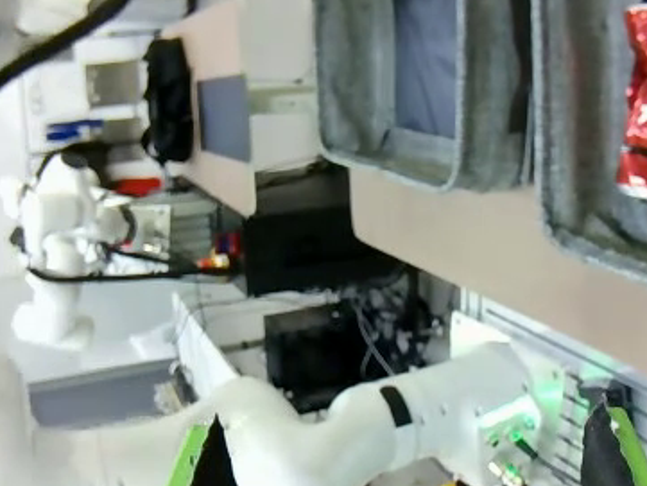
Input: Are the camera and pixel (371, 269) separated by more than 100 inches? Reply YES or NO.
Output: NO
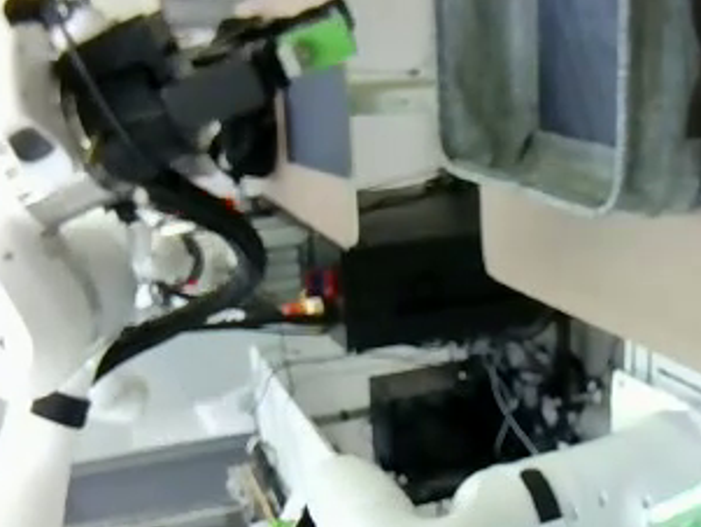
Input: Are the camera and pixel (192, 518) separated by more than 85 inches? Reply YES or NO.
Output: YES
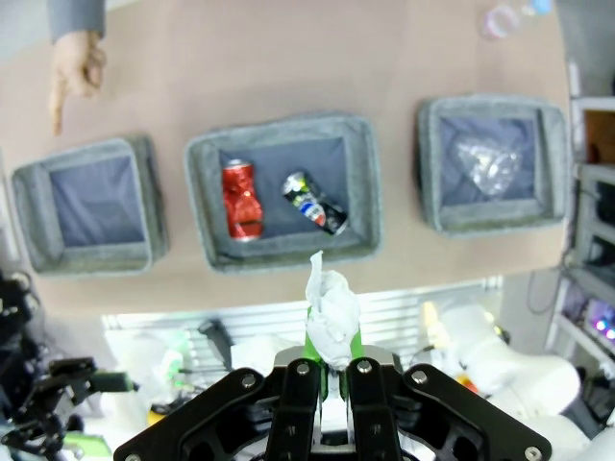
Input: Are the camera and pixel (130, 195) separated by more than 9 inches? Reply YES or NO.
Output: YES
